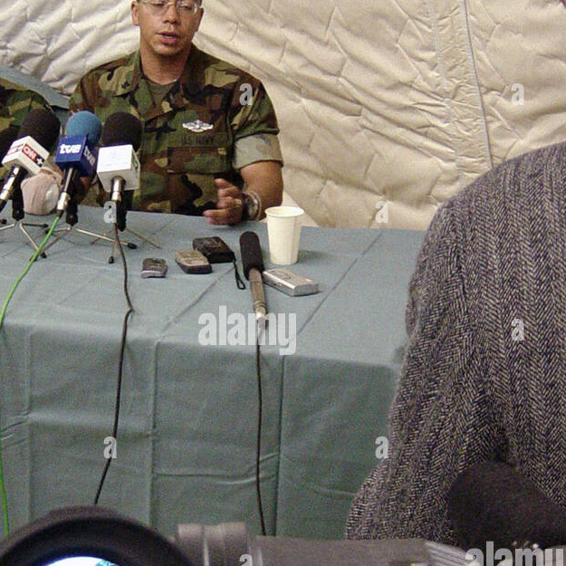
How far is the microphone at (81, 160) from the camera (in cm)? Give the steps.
Opposite edges: (86, 111), (66, 222)
Physical size across the line of sight ~ 19.9 cm
Size in the image = sqrt((86 - 66)**2 + (222 - 111)**2) = 113 px
Focal length ~ 980 px
Distance from the camera = focal length * physical size / size in the image = 980 * 19.9 / 113 = 172.6 cm
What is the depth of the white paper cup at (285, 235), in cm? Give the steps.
Opposite edges: (284, 205), (284, 266)
Physical size across the line of sight ~ 10.6 cm
Size in the image = 266 - 205 = 61 px
Distance from the camera = focal length * physical size / size in the image = 980 * 10.6 / 61 = 170.3 cm
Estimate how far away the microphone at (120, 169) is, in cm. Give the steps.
Opposite edges: (122, 112), (117, 230)
Physical size across the line of sight ~ 20.6 cm
Size in the image = sqrt((122 - 117)**2 + (230 - 112)**2) = 118 px
Distance from the camera = focal length * physical size / size in the image = 980 * 20.6 / 118 = 171.1 cm
